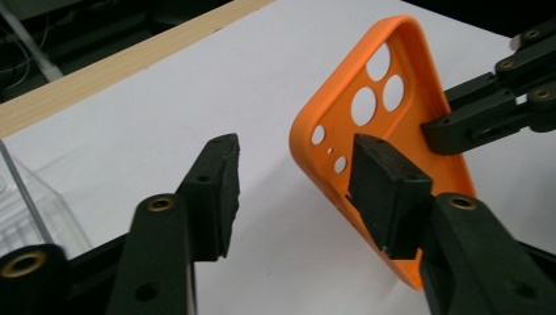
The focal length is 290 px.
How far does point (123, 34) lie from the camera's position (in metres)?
1.60

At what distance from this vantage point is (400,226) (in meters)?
0.08

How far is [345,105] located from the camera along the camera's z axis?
11.8 centimetres

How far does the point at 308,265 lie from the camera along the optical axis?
22.0 cm

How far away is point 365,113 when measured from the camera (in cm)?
31.9

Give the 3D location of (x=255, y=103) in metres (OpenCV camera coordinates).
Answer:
(-0.026, -0.063, 0.330)

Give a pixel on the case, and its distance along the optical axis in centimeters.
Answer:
(399, 127), 14.1 centimeters

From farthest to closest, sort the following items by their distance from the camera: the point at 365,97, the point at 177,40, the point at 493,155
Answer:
the point at 177,40, the point at 365,97, the point at 493,155

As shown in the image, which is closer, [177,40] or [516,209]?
[516,209]

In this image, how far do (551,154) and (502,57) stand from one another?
0.17 m

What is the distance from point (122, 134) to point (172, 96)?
7.2 centimetres

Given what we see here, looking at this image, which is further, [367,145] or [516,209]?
[516,209]

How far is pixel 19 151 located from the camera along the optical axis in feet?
0.95

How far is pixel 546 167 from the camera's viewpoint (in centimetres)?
27.4

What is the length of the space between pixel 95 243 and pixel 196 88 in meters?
0.20

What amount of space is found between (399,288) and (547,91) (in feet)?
0.51

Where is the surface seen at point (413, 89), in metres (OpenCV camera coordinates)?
(0.066, -0.033, 0.137)

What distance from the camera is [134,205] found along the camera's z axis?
253 millimetres
